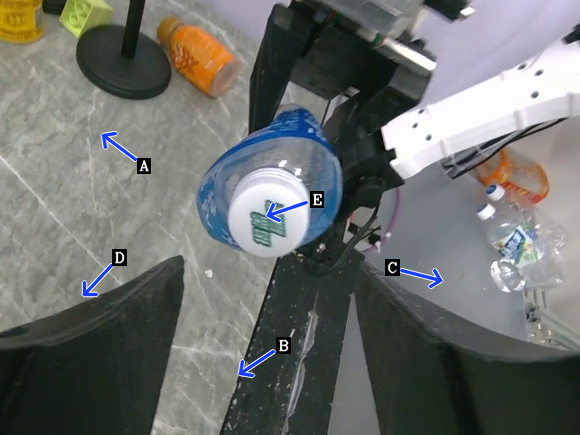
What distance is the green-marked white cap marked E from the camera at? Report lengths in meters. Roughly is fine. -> 0.13 meters
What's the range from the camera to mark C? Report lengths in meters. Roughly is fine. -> 0.61 meters
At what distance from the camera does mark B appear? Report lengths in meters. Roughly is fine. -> 0.39 meters
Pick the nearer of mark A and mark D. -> mark D
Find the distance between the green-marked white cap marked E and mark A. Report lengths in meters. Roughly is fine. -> 0.38 meters
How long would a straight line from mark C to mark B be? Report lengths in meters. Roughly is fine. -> 0.38 meters
